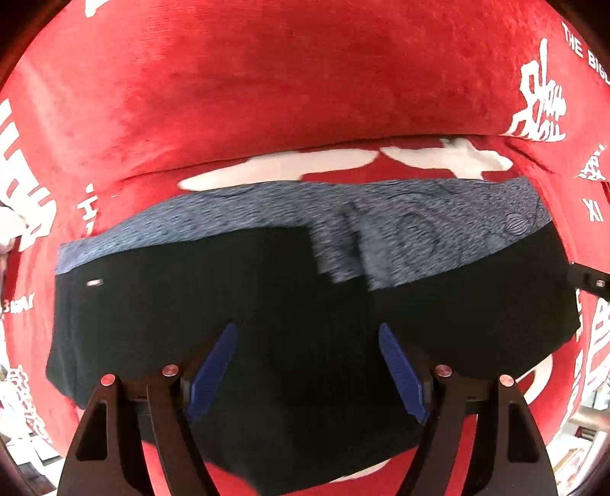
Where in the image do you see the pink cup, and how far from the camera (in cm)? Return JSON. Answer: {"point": null, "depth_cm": null}
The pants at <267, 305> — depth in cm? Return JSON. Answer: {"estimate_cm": 14.1}
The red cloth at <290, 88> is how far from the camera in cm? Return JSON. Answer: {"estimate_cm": 16.3}
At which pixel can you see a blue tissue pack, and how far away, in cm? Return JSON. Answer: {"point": null, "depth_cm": null}
